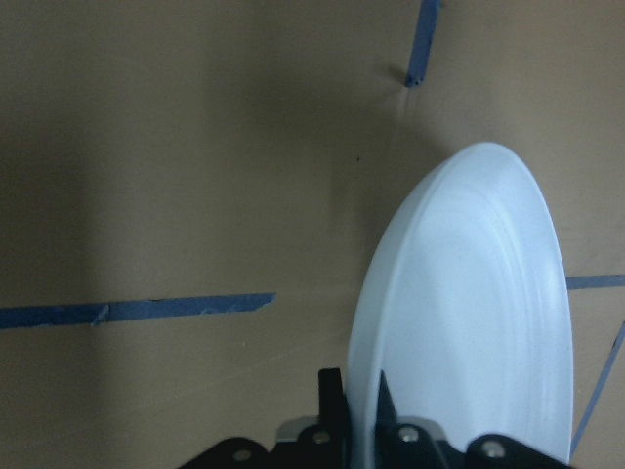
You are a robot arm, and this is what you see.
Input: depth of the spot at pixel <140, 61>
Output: The depth is 17.4 cm.
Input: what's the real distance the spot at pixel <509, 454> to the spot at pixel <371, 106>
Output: Best guess: 15.9 cm.
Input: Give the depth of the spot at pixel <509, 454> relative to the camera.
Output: Roughly 10.2 cm.
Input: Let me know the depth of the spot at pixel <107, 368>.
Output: Depth: 21.7 cm.
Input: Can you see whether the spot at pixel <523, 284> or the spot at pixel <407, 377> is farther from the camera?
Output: That's the spot at pixel <523, 284>.
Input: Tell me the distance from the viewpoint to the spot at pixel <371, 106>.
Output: Looks like 21.4 cm.
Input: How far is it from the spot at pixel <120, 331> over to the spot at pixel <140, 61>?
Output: Around 12.1 cm, point to point.
